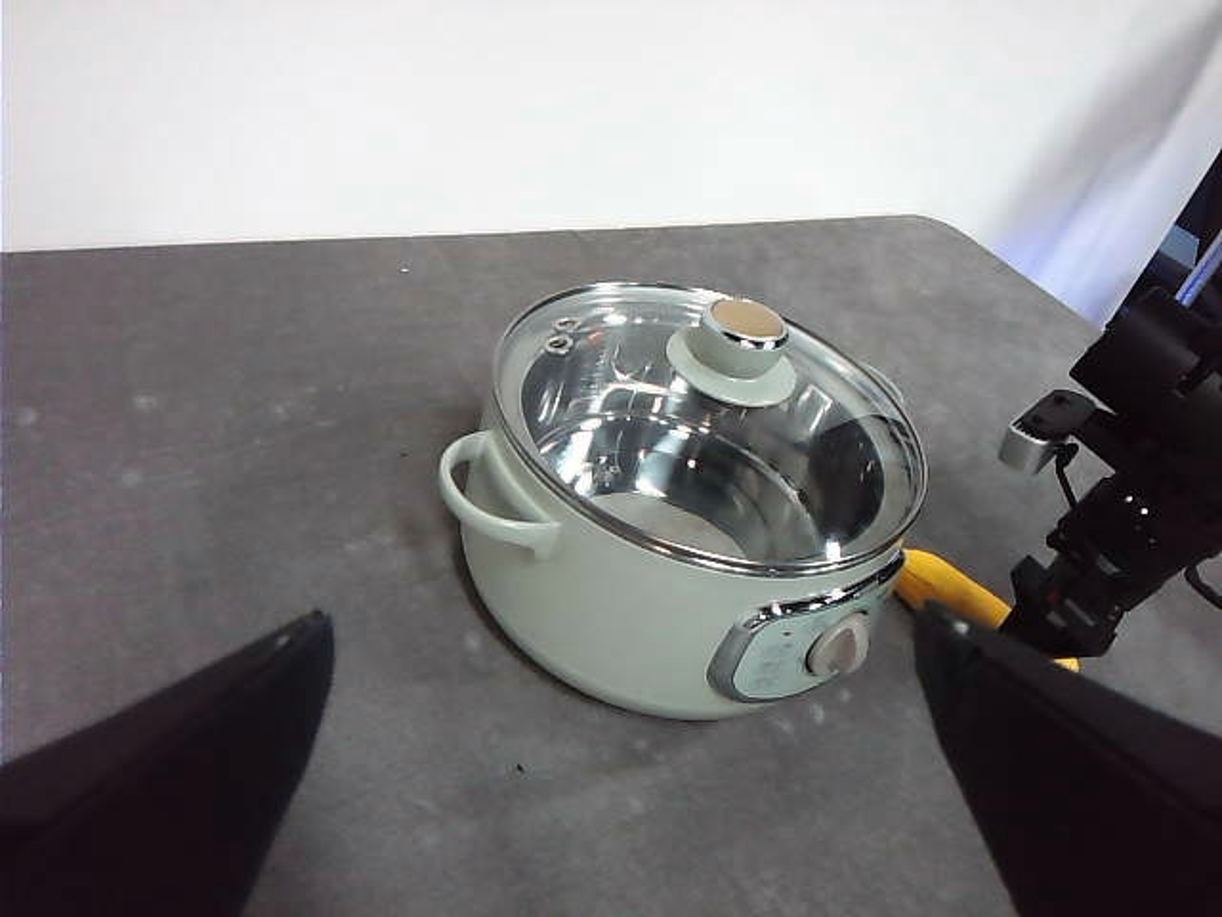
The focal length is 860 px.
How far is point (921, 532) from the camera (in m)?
0.648
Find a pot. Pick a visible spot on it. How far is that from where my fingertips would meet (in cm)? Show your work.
Where the fingertips would meet: pixel (624, 635), depth ≈ 13.3 cm
Pot: pixel (632, 614), depth ≈ 40.2 cm
Forward = object depth - fingertip depth = 40.2 - 13.3 = 26.9 cm
Right of the fingertips ≈ 0.4 cm
Down from the fingertips ≈ 4.5 cm
Distance = √(forward² + right² + down²) = √(26.9² + 0.4² + 4.5²) = 27.3 cm
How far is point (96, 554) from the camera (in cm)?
47.1
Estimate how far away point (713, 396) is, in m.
0.432
